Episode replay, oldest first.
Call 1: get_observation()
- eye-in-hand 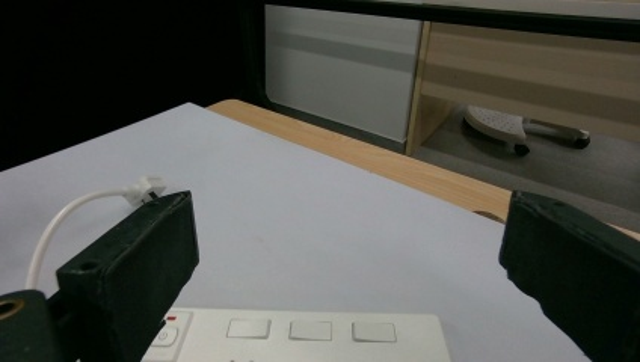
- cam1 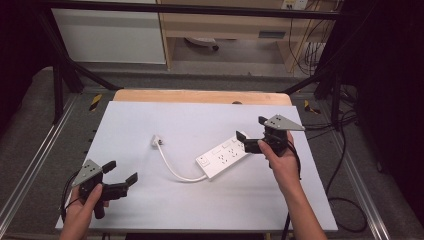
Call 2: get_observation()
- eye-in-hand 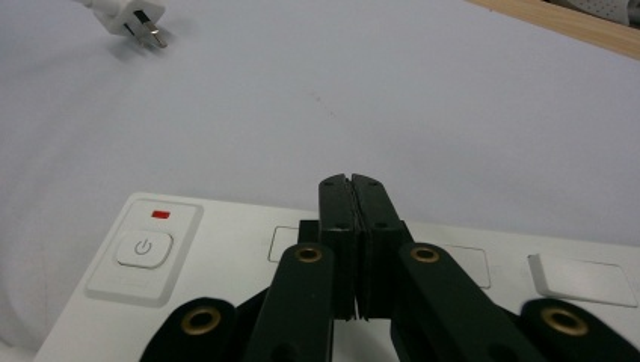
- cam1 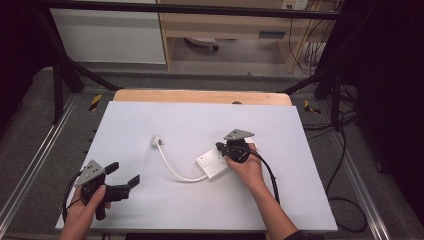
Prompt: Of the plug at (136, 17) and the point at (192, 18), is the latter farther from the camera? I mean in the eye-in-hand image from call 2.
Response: yes

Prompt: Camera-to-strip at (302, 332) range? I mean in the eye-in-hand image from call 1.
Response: 22.8 centimetres or so.

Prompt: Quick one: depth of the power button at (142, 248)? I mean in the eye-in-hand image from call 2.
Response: About 11.3 centimetres from the camera.

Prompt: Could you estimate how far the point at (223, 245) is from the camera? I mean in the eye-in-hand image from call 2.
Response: It's about 11.5 centimetres away.

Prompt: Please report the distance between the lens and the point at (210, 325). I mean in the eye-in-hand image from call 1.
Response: 23.3 centimetres from the camera.

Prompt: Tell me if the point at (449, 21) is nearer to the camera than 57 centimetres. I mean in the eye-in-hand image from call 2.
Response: yes

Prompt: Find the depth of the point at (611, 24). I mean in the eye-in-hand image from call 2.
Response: It's roughly 28.6 centimetres from the lens.

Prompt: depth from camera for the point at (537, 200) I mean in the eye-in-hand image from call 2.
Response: 15.3 centimetres, roughly.

